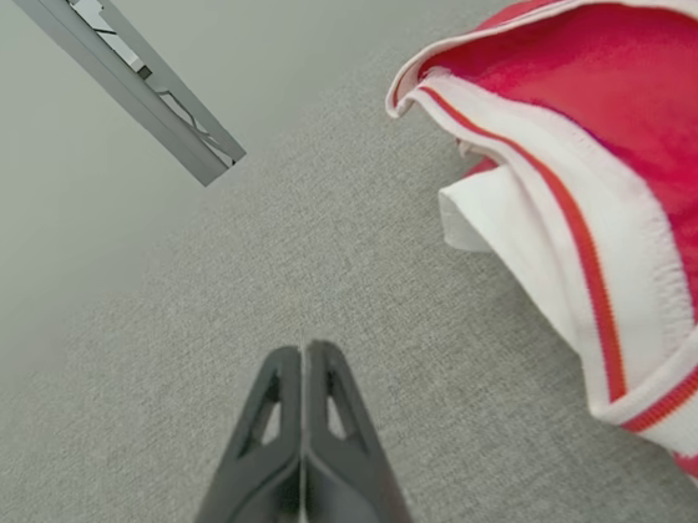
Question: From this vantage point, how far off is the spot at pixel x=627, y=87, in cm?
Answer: 15.8 cm

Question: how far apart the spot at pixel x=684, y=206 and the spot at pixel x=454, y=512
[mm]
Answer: 93 mm

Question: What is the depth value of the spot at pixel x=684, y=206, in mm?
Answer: 132 mm

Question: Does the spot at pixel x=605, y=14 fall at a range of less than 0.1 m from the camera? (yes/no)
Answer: no

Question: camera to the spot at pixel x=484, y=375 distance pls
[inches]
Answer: 7.2 in

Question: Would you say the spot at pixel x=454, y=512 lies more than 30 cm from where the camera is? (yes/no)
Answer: no

